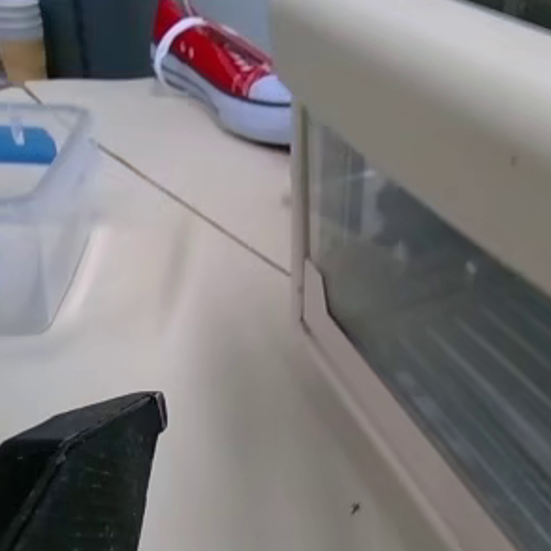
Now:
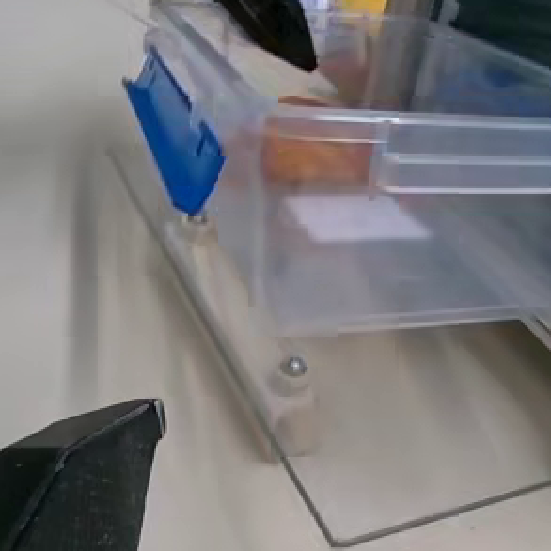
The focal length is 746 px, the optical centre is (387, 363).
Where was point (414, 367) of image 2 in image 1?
out of view
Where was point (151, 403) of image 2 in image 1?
on the gripper
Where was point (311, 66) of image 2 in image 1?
hidden
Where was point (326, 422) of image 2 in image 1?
out of view
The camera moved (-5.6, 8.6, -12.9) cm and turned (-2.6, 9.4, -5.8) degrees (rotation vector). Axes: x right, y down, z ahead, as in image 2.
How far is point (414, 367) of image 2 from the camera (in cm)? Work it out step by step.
Match in image 1: out of view, so can't triangulate
Estimated depth ≈ 32.2 cm
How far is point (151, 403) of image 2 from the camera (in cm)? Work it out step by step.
Match in image 1: it moves with the camera, so can't triangulate
Estimated depth ≈ 9.7 cm
